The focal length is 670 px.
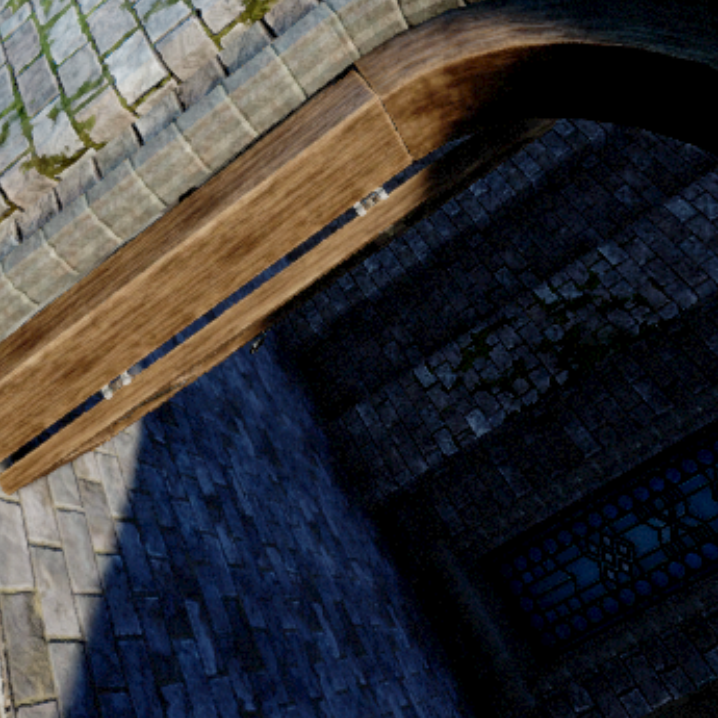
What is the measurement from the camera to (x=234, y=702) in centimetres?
322

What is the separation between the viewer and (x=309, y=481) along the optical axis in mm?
6008

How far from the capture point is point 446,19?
6.22ft

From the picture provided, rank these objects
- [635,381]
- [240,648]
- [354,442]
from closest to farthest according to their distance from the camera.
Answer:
[240,648] < [635,381] < [354,442]

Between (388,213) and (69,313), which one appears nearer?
(69,313)

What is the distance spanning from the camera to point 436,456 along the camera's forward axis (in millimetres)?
6984

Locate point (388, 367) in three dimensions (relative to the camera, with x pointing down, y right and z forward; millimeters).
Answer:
(57, 285, 7773)

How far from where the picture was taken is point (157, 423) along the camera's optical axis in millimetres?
4053

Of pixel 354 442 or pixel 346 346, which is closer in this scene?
pixel 354 442

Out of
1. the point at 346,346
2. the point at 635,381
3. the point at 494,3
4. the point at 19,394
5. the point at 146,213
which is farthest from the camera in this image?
the point at 346,346

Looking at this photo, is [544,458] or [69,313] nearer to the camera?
[69,313]

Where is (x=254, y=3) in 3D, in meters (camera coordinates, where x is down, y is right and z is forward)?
(-1.17, -0.34, 2.05)

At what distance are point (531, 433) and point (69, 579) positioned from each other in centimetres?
520

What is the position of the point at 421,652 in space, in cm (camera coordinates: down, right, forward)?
(246, 48, 606)

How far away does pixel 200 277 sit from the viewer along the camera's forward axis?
219 centimetres

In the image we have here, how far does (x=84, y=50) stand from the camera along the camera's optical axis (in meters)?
2.25

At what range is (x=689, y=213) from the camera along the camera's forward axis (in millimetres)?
6814

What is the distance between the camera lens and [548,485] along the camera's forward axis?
6.55 m

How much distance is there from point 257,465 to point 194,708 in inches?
91.0

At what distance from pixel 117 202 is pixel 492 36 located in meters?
1.19

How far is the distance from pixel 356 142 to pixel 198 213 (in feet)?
1.78

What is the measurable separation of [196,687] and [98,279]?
1932 mm

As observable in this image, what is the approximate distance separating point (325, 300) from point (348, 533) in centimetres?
293
